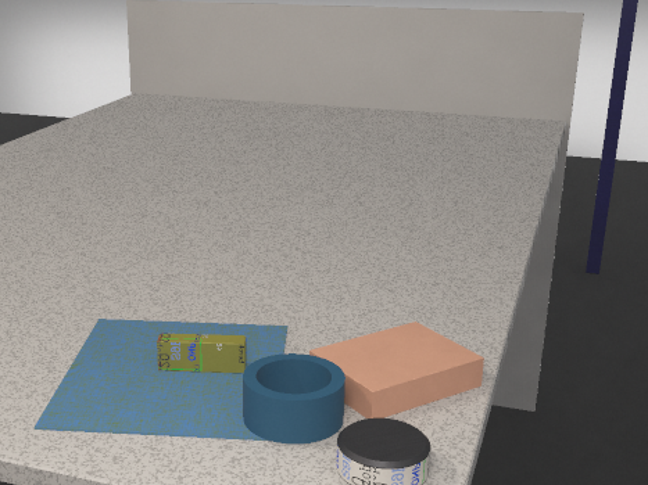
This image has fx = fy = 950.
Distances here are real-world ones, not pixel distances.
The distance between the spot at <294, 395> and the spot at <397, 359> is 15.9 centimeters.
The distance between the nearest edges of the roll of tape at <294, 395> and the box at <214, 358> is 5.9 centimeters.
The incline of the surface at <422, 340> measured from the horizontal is 0 deg.
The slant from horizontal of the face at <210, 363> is 90 deg.
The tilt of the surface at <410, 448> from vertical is 90 deg.
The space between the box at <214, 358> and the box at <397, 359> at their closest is 7.2 centimeters.
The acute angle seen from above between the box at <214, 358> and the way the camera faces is 90 deg.
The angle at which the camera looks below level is 19 deg.
